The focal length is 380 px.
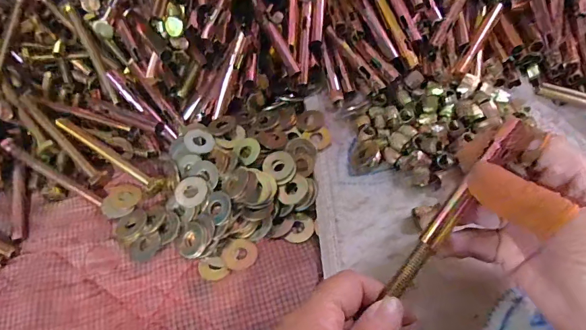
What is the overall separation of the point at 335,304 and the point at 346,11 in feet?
0.854

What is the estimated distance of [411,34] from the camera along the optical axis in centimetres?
32.7

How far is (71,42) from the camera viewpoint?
362mm

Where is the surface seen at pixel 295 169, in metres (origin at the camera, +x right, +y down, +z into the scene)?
(0.002, 0.003, 0.289)

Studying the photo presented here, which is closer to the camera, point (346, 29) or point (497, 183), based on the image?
point (497, 183)

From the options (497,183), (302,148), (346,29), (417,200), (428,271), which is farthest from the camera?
(346,29)

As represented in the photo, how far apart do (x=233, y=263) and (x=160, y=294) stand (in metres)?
0.052

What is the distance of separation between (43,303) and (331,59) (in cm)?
29.3

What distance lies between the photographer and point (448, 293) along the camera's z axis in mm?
236

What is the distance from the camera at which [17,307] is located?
249mm

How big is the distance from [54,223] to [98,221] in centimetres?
3.6

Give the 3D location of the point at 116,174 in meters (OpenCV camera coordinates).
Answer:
(-0.149, 0.008, 0.315)

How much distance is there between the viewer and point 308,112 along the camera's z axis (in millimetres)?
324

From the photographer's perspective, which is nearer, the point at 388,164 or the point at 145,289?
the point at 145,289

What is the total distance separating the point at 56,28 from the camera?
352mm

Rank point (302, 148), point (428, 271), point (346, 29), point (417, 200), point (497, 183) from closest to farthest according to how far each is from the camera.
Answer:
point (497, 183) → point (428, 271) → point (417, 200) → point (302, 148) → point (346, 29)

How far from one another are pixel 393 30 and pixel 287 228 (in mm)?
196

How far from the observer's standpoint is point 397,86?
0.319m

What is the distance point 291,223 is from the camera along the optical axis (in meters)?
0.280

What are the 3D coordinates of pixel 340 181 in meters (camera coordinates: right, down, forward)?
(0.036, 0.012, 0.284)

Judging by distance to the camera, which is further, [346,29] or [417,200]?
[346,29]

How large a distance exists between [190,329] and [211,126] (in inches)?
6.20

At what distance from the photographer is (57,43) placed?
350mm
